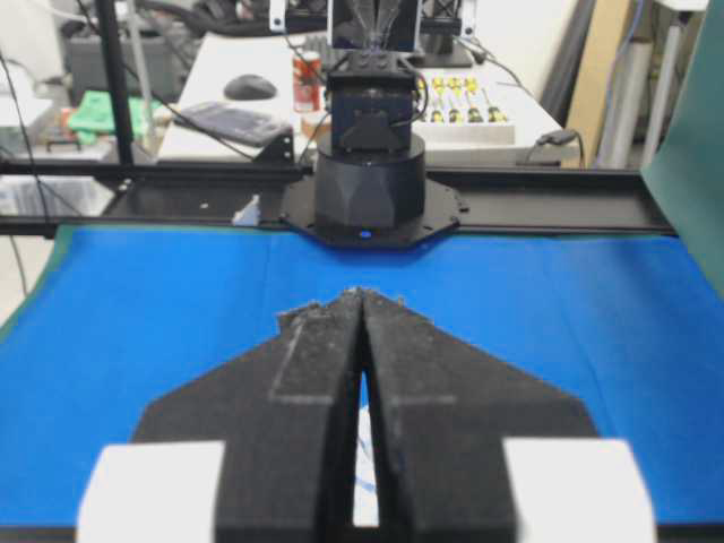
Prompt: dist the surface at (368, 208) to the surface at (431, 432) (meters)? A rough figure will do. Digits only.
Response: 0.70

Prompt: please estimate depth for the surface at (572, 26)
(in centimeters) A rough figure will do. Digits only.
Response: 263

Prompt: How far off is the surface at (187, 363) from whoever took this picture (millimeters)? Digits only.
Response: 606

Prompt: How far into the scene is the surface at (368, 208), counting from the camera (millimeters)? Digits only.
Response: 775

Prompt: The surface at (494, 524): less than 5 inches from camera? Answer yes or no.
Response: Yes.

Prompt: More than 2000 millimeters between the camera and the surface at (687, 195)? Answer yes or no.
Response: No.

